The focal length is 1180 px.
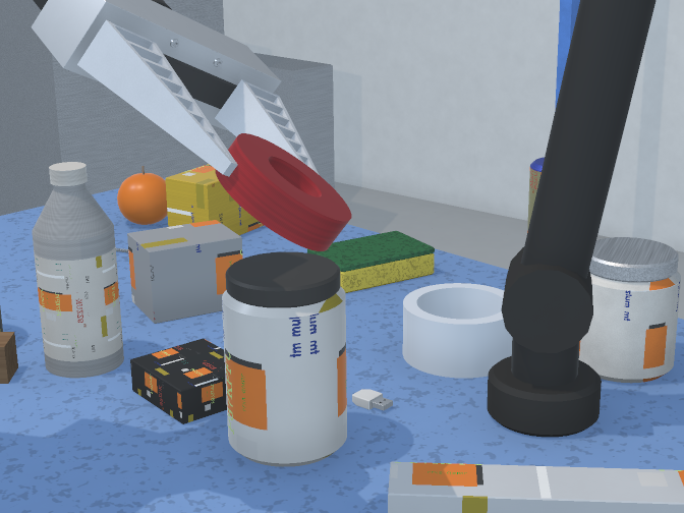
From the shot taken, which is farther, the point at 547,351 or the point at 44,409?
the point at 44,409

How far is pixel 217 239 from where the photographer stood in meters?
1.110

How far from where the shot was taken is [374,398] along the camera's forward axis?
925mm

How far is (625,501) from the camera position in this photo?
71.1 centimetres

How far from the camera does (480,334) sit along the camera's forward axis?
0.968 metres

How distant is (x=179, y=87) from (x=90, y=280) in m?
0.418

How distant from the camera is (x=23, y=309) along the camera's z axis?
3.743 ft

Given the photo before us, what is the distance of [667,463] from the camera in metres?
0.838

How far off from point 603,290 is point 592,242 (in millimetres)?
104

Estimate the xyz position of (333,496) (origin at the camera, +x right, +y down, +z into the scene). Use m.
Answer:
(-0.006, 0.163, 0.799)

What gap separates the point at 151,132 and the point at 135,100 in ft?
6.699

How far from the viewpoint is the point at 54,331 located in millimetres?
978

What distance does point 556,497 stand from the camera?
716 millimetres

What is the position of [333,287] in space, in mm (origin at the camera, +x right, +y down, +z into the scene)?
(-6, 22, 815)

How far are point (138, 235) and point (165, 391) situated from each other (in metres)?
0.253

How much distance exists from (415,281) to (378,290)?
47mm

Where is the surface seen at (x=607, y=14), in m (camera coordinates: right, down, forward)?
(0.177, -0.161, 0.789)

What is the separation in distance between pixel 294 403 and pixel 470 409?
17.2cm

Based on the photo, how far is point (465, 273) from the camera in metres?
1.227
